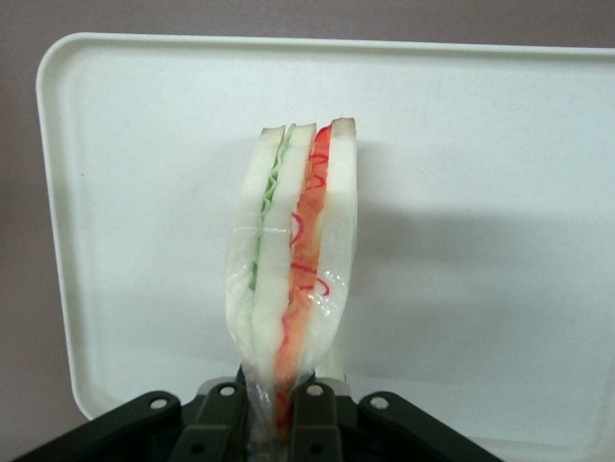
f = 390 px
### Using depth, how far is the point at 90,155 from the sandwich at 294,262, in centimeters? A rough figure will do.
Approximately 18 cm.

### Estimate the true distance between the tray at 488,192 and the point at 310,329. (in centimeters) A rough figure will do.
Approximately 15 cm.

### am i right that the sandwich at 294,262 is further from camera than the tray at 488,192
Nope.

### What is the distance between the point at 445,50 and the point at 80,207, measured point to point, in centimeters? A rough figure will do.
Approximately 24 cm.

### which of the point at 90,155 and the point at 445,50 does the camera see from farther away
The point at 90,155.

### Find which of the point at 601,103 and the point at 310,329 lies farther from the camera.
The point at 601,103.

